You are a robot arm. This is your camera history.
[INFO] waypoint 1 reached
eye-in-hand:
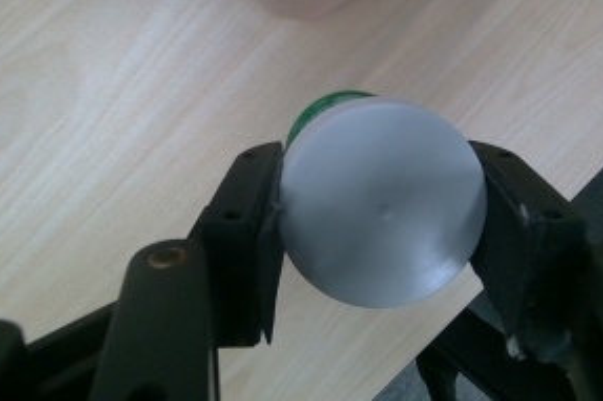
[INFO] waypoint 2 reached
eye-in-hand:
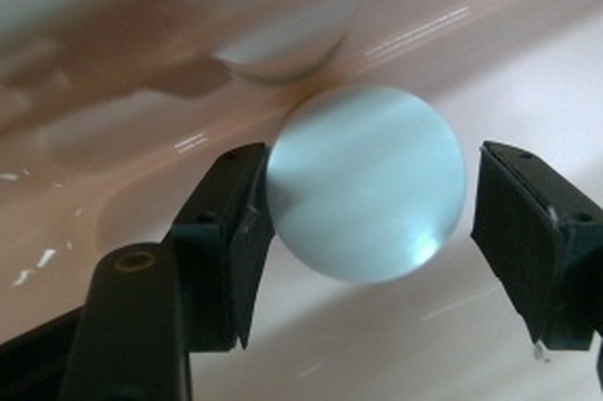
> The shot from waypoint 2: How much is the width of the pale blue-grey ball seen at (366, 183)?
0.04 m
